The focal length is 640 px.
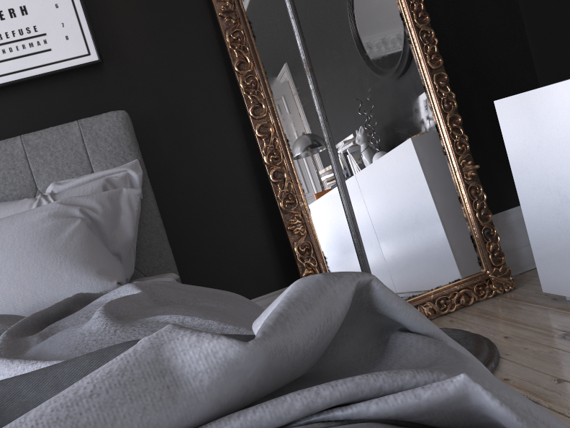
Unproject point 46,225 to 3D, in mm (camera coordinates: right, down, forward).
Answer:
(-782, 39, 2070)

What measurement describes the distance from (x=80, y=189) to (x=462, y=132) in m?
1.76

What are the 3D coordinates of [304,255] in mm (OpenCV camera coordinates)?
(84, 183, 2813)

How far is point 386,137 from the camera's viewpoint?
2978 millimetres

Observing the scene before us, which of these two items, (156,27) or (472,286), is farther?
(472,286)

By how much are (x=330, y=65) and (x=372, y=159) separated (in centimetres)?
47

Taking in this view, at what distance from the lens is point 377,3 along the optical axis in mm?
3022

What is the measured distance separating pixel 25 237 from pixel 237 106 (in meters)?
1.23

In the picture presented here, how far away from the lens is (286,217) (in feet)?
9.26

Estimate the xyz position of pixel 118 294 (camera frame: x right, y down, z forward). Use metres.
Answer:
(-0.42, 0.20, 1.59)

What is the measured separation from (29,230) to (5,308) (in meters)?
0.28

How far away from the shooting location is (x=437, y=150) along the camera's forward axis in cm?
304

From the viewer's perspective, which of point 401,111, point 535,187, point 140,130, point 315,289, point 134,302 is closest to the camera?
point 315,289

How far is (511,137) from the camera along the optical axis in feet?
8.67

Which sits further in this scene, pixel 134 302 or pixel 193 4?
pixel 193 4

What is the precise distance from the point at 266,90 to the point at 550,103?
45.5 inches

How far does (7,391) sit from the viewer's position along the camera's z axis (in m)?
0.79

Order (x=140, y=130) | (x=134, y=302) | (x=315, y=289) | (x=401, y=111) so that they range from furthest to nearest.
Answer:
(x=401, y=111), (x=140, y=130), (x=134, y=302), (x=315, y=289)

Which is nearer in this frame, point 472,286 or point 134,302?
point 134,302

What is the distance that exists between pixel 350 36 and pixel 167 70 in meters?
0.85

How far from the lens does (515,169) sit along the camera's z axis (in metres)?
2.68

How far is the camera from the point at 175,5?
285 cm

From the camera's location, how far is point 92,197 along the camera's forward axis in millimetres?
2246
